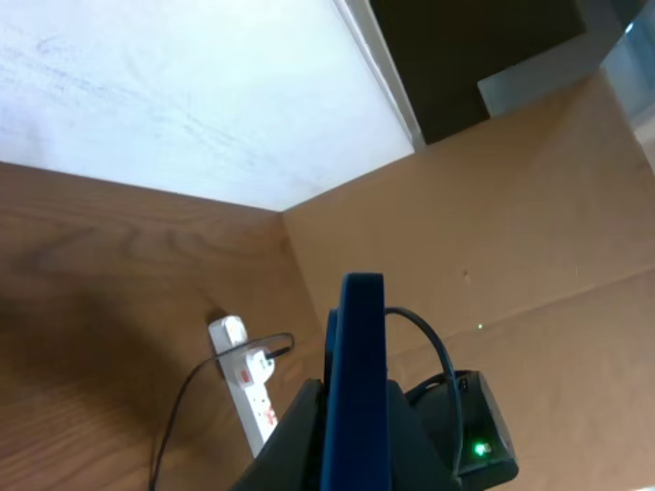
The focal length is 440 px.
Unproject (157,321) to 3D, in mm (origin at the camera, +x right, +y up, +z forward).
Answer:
(-212, -95, 569)

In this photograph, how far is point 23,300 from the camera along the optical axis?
0.418 metres

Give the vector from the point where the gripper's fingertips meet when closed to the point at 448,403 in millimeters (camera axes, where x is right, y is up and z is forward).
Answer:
(72, -66, 181)

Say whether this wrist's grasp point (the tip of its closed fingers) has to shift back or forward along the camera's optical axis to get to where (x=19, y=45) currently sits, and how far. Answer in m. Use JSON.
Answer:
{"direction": "forward", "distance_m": 0.222}

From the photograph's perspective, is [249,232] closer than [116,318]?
No

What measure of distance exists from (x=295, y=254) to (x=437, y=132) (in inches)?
17.31

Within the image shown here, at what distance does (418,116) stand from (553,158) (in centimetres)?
30.3

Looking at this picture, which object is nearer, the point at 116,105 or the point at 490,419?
the point at 490,419

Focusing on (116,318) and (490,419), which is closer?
(490,419)

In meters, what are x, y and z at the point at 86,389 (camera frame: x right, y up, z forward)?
(-0.232, -0.139, 0.441)

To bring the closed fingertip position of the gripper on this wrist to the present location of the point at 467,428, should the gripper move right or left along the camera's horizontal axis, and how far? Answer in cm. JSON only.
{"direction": "right", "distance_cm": 8.0}

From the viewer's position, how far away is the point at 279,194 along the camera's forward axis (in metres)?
0.948

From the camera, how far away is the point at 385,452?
62mm

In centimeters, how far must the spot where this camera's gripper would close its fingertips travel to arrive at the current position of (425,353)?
91.8

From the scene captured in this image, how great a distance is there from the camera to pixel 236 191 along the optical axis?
82.2 centimetres

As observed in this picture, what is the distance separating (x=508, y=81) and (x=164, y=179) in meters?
0.762

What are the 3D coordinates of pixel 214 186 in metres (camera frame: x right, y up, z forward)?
(-0.185, 0.098, 0.749)

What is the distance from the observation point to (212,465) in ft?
1.835

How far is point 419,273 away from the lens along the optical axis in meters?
0.987

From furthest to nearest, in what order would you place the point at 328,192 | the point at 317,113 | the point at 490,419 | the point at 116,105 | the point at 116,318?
the point at 328,192
the point at 317,113
the point at 116,318
the point at 116,105
the point at 490,419

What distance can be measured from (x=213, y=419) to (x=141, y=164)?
342mm

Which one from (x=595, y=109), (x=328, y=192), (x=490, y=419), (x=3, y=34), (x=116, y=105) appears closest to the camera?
(x=490, y=419)

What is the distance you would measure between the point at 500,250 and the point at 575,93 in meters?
0.354

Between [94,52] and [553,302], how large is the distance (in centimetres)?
88.2

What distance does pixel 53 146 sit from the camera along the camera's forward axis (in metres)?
0.459

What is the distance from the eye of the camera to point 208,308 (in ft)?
2.227

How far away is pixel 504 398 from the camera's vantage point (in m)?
0.919
